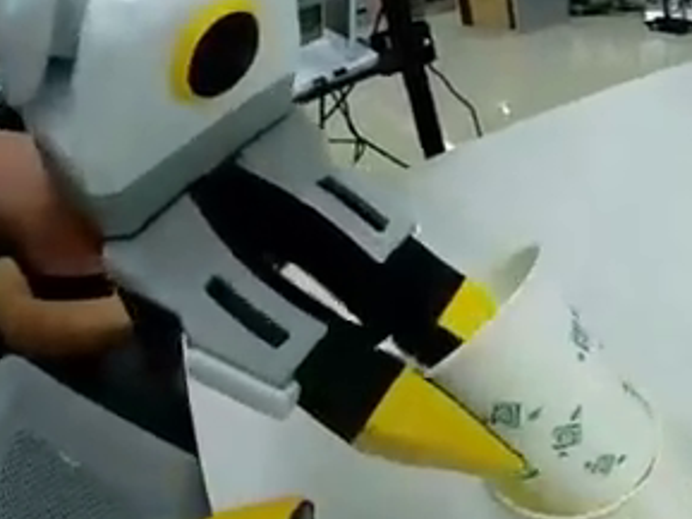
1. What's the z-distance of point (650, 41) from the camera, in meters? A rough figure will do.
Somewhere near 3.21 m.
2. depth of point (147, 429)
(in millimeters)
366 mm.
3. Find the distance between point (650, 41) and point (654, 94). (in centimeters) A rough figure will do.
About 355 cm.
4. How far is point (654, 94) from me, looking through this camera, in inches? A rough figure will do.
About 24 in from the camera.
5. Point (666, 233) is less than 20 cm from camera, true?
no
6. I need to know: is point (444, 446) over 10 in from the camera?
no
